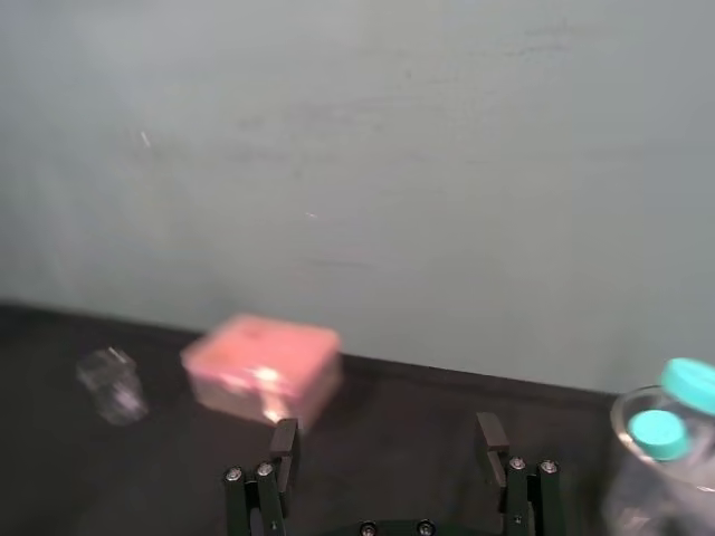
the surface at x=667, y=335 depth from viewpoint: 0.609m.
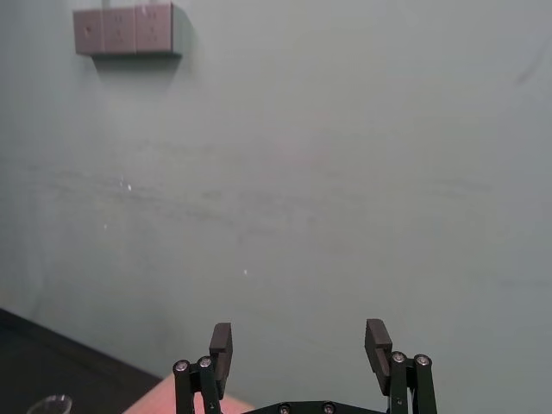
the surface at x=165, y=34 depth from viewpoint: 0.646m.
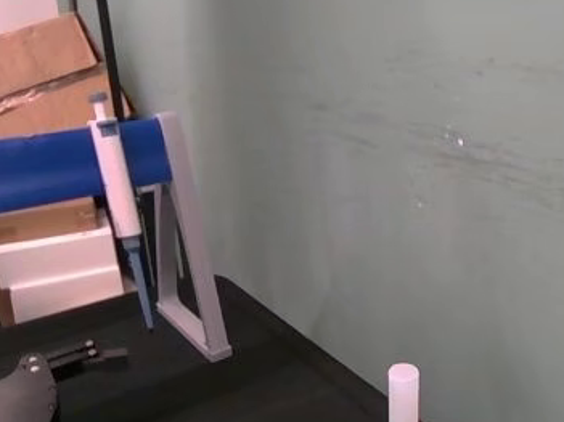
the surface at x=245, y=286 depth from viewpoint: 1.626m.
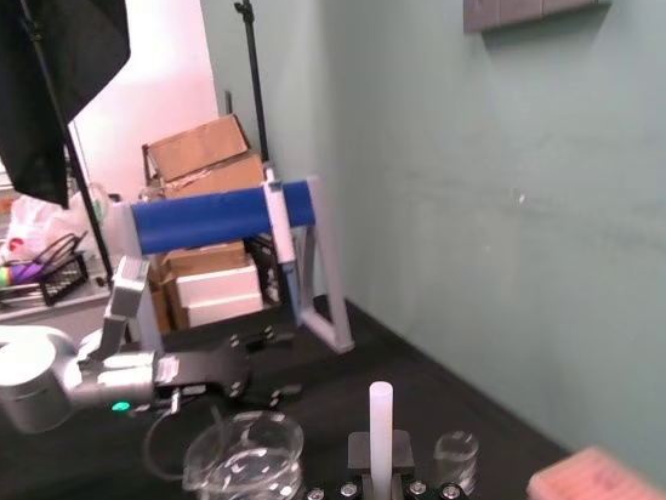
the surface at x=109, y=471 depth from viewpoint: 0.543m.
